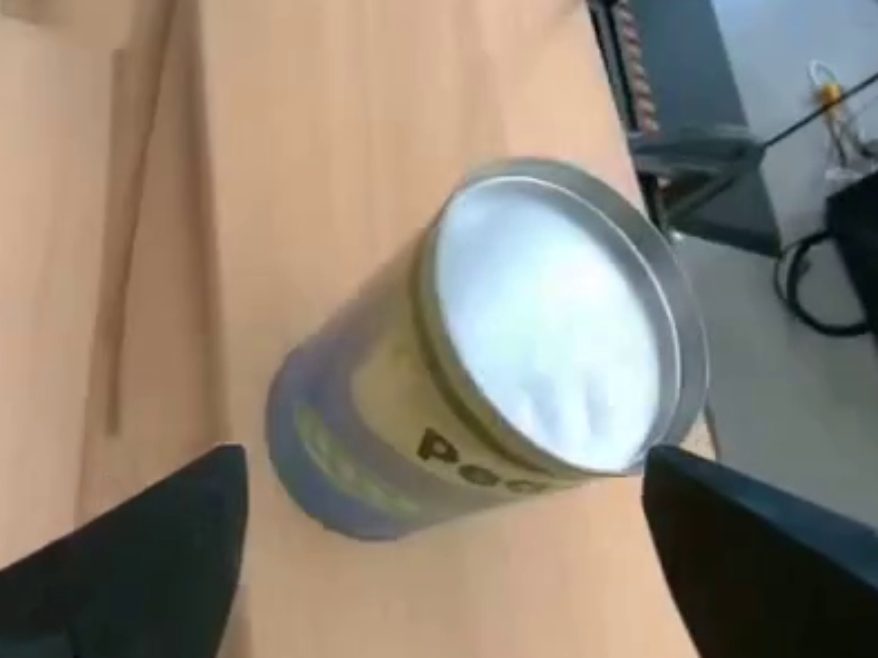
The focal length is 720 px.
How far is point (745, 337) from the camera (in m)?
1.834
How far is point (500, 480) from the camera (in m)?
0.148
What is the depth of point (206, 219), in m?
0.235
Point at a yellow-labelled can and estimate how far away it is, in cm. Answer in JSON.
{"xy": [506, 355], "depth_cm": 13.6}
